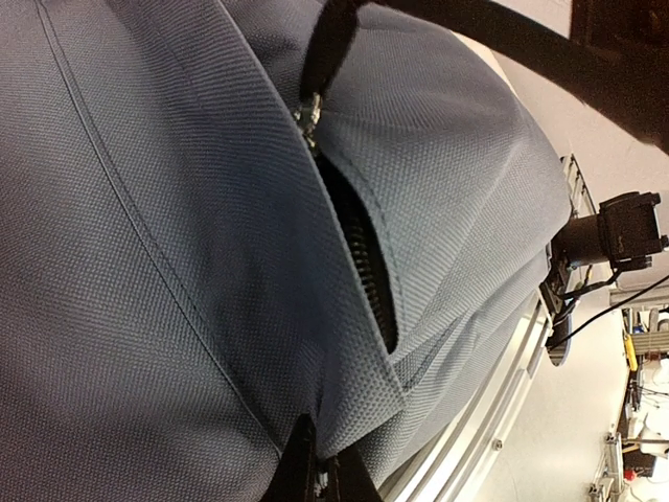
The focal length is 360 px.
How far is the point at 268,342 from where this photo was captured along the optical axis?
9.9 centimetres

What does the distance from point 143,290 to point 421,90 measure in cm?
11.3

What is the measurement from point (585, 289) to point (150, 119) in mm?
493

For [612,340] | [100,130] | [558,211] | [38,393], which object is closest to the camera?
[38,393]

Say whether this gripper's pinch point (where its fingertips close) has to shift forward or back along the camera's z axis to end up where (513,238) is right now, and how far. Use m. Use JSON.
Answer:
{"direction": "forward", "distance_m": 0.028}

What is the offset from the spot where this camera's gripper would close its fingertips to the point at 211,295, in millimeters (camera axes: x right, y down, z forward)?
(-34, -37, 6)

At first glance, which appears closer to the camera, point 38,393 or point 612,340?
point 38,393

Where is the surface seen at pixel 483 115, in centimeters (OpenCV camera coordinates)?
(5.9, -4.8, 11.8)

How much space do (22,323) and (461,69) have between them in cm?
18.4

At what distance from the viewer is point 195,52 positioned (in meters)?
0.10

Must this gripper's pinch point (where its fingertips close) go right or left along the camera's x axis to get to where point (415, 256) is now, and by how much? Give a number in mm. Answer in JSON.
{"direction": "right", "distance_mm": 23}

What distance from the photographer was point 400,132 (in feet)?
0.32

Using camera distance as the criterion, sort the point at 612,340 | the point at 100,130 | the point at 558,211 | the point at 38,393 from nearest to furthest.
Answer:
1. the point at 38,393
2. the point at 100,130
3. the point at 558,211
4. the point at 612,340

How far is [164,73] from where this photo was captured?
103 mm

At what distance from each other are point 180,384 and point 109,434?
1.04 inches

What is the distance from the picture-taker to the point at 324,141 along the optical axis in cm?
9.0

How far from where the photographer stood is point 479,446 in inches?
10.16

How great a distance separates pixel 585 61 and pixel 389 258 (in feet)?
0.21

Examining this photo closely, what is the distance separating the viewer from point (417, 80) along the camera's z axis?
12.1 centimetres

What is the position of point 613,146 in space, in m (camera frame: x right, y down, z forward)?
(0.461, -0.156, 0.428)

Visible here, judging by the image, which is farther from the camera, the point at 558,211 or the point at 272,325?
the point at 558,211

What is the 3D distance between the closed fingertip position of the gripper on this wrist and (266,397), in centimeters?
2.0

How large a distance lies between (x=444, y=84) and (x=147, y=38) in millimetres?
113

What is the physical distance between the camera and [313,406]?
9.1 centimetres

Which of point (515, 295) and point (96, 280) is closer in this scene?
point (96, 280)

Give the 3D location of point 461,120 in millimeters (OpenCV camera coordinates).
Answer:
(46, -42, 110)

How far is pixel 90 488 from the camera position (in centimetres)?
6.8
